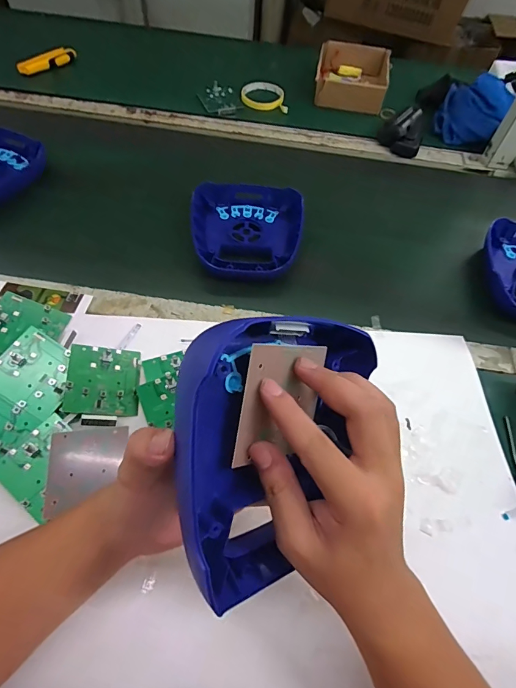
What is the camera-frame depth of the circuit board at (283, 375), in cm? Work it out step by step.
Opposite edges: (267, 343), (246, 466)
Actual size across the view: about 8.5 cm
Apparent size = sqrt((267 - 246)^2 + (466 - 343)^2) = 125 px
Focal length: about 390 px
Depth = focal length * actual size / apparent size = 390 * 8.5 / 125 = 26.5 cm
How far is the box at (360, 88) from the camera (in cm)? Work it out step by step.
Opposite edges: (316, 72), (389, 83)
Actual size across the view: about 15.1 cm
Apparent size = sqrt((389 - 316)^2 + (83 - 72)^2) = 74 px
Depth = focal length * actual size / apparent size = 390 * 15.1 / 74 = 79.6 cm
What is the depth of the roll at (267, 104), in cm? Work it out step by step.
Opposite edges: (240, 94), (284, 99)
Actual size across the view: about 9.2 cm
Apparent size = sqrt((284 - 240)^2 + (99 - 94)^2) = 44 px
Depth = focal length * actual size / apparent size = 390 * 9.2 / 44 = 81.5 cm
